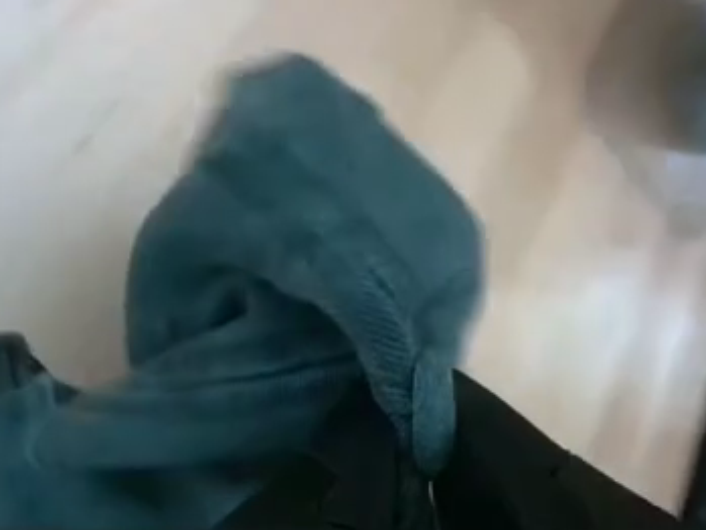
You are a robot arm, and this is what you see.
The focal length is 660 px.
Q1. Along the viewing direction, how far away is the surface at column 183, row 466 (inches)?
A1. 4.6 in

Q2. how far away is the surface at column 528, row 122 from the camera in this shot
(Unit: inches)
A2. 15.2 in

Q3. What's the depth of the surface at column 652, row 393 in this frame (inches)?
A3. 16.6 in

Q4. How far apart, point to point, are the surface at column 652, row 393 and the surface at column 183, row 466 (inches)?
A4. 14.9 in

